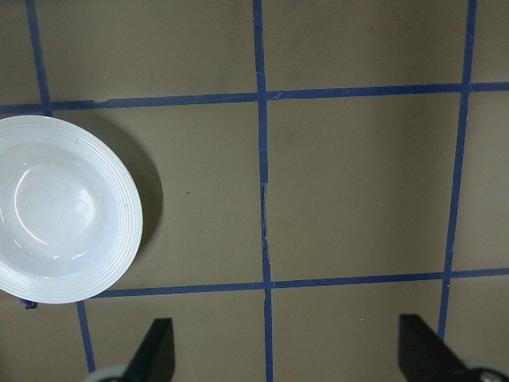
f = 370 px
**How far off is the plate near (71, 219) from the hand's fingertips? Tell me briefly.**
From the fingertips, the distance to the plate near (71, 219) comes to 368 millimetres.

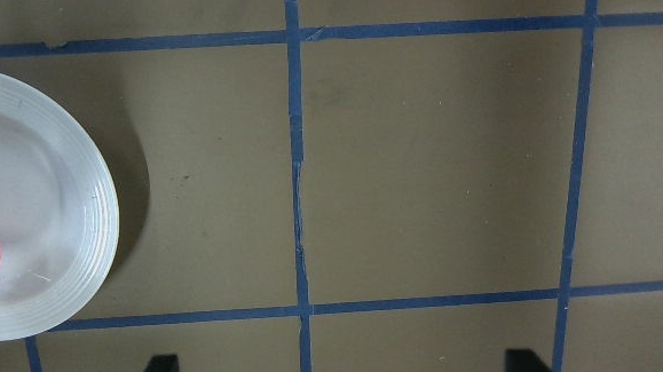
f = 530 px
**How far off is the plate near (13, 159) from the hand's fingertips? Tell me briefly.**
From the fingertips, the distance to the plate near (13, 159) comes to 360 millimetres.

